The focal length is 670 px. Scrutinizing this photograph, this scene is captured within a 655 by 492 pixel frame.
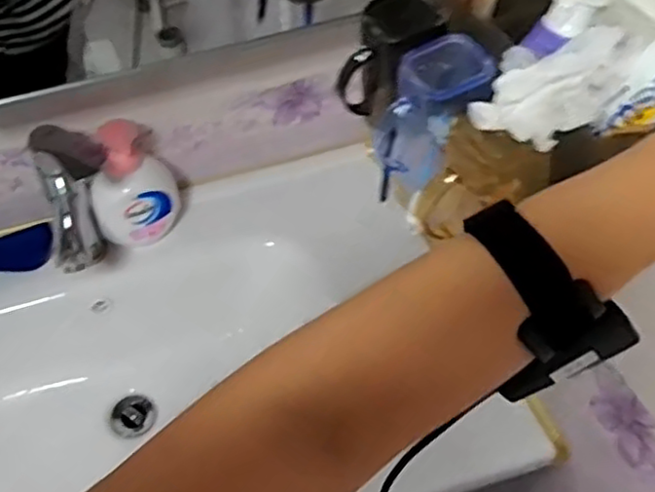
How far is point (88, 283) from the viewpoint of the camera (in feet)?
2.671

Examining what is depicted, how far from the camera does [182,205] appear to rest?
842 millimetres

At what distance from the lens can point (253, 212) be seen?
846mm

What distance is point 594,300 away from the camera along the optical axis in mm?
315

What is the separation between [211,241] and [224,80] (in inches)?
7.73

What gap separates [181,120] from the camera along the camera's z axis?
80.1cm

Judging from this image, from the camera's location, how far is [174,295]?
84.3 centimetres

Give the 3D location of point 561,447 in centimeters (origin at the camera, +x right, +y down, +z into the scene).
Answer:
(22.3, 19.7, 69.2)

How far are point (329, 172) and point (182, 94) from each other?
201mm

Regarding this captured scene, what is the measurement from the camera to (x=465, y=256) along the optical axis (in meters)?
0.312

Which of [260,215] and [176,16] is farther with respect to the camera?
[176,16]

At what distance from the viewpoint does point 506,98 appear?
1.459 feet

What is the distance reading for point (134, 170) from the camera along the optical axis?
0.740 m

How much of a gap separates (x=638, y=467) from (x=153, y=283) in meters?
0.548

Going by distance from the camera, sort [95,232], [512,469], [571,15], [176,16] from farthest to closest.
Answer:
1. [176,16]
2. [95,232]
3. [512,469]
4. [571,15]

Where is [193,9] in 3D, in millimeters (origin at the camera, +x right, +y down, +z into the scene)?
(-393, -684, 1949)

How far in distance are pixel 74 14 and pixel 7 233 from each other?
48.4cm

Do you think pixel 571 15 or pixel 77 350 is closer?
pixel 571 15

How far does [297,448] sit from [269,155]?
657mm

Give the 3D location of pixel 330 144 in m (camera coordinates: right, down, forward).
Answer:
(0.000, -0.133, 0.909)

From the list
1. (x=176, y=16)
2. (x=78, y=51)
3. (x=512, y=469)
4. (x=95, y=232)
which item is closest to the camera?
(x=512, y=469)

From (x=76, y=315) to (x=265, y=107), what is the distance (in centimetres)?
35.2

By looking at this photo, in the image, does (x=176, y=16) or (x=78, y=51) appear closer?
(x=78, y=51)
